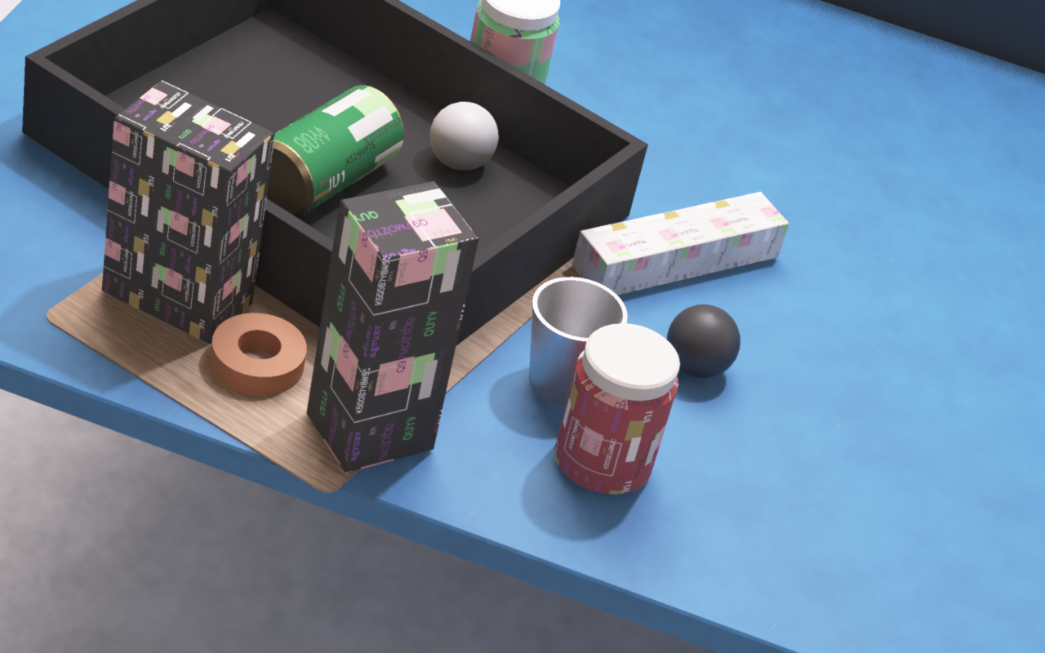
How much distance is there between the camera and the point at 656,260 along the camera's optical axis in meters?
1.786

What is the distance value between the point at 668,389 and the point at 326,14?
1.880ft

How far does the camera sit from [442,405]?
1.593 metres

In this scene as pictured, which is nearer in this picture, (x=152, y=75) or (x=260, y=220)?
(x=260, y=220)

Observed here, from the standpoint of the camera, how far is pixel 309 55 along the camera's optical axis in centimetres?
195.7

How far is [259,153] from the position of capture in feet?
5.217

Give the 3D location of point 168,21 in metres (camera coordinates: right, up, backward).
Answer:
(-0.296, 0.255, -1.882)

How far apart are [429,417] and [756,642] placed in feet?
0.911

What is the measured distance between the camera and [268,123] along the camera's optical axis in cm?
187.3

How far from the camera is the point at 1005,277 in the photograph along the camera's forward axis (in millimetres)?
1904

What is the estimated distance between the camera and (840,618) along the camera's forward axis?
5.157ft

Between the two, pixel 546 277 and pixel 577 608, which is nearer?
pixel 546 277

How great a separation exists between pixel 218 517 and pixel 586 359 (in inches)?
36.73

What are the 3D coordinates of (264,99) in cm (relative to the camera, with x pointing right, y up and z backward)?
(-21.8, 19.2, -189.8)

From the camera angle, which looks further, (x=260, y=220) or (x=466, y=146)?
(x=466, y=146)

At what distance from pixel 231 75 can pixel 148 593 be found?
642mm

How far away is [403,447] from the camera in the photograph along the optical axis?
160.2 centimetres
